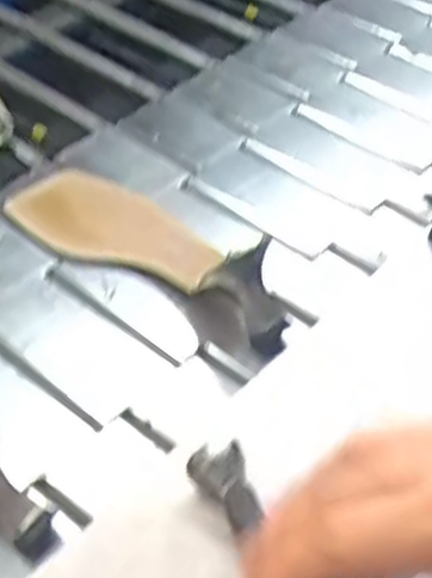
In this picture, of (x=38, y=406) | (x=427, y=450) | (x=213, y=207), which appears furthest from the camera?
(x=213, y=207)

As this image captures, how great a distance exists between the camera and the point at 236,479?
0.381 meters

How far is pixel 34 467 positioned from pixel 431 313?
240 millimetres

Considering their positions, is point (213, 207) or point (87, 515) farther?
point (213, 207)

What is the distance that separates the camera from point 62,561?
0.378 metres

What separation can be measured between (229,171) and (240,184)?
0.017 metres

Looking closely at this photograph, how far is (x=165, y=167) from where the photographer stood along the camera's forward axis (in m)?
0.685

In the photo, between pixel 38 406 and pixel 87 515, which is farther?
pixel 38 406

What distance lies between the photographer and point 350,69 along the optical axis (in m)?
0.783

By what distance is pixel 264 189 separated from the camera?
66.4cm

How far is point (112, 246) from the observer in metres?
0.608

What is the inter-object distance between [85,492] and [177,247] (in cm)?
18.6

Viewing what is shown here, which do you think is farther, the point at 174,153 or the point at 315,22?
the point at 315,22

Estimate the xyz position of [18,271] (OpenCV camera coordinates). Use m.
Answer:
(-0.132, -0.011, 0.605)

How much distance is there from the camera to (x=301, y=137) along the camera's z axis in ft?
2.323

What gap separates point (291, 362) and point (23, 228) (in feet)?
0.730

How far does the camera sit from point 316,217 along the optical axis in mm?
639

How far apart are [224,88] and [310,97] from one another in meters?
0.072

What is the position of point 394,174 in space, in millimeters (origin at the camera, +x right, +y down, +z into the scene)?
(135, -85, 668)

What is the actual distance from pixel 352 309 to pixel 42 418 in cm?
20.1

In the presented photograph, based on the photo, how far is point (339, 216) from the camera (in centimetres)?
63.3

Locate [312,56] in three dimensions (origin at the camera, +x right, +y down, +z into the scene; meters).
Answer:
(0.085, -0.203, 0.795)

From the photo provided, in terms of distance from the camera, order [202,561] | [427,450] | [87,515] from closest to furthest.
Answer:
[427,450] < [202,561] < [87,515]
